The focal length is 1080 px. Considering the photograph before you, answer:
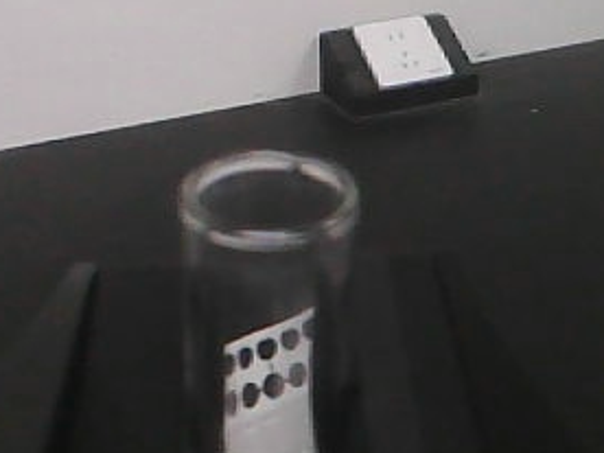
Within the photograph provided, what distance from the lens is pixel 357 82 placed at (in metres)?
1.096

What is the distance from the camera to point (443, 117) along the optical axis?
3.584 feet

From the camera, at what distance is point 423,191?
3.117ft

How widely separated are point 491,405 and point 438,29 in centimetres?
109.2

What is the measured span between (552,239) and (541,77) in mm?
356

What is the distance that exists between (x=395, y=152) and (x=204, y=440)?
0.936 meters

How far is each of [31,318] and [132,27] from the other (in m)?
0.372

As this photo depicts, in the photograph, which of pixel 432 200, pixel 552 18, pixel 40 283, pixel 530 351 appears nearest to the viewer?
pixel 530 351

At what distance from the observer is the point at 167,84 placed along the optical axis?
3.596 feet

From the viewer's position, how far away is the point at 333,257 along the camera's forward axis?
0.103 m

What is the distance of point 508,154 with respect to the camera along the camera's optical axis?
100.8 cm

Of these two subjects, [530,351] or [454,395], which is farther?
[530,351]

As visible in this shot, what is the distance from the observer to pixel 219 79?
1.117 metres

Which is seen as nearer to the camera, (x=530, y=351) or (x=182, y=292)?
(x=182, y=292)

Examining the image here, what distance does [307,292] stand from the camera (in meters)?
0.101

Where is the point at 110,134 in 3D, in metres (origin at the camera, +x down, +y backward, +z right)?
(-0.091, -1.079, -0.192)

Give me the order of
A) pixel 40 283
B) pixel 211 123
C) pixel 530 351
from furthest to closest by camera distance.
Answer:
1. pixel 211 123
2. pixel 40 283
3. pixel 530 351

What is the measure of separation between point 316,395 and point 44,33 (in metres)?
0.977

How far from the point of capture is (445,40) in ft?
3.762

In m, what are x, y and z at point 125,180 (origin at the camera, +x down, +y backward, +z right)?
(-0.041, -0.984, -0.160)

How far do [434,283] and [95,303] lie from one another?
0.034 meters

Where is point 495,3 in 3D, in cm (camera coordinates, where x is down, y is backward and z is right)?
(-25.0, -120.4, 21.9)

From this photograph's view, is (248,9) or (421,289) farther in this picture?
(248,9)
